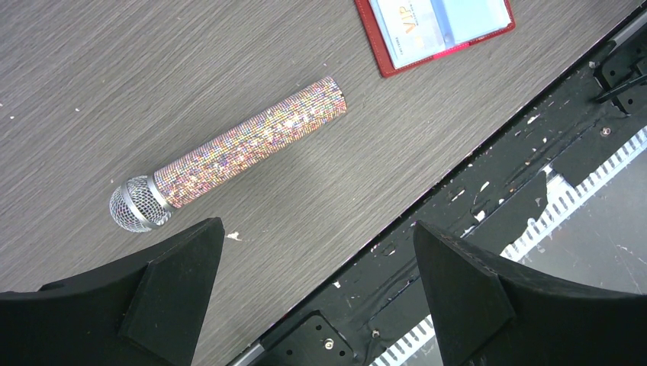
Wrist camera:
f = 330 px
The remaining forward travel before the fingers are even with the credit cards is 25.9 centimetres.
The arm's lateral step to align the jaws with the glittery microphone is 5.9 centimetres to the left.
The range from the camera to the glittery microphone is 29.3 centimetres.
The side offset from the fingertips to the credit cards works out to 9.5 centimetres to the right.
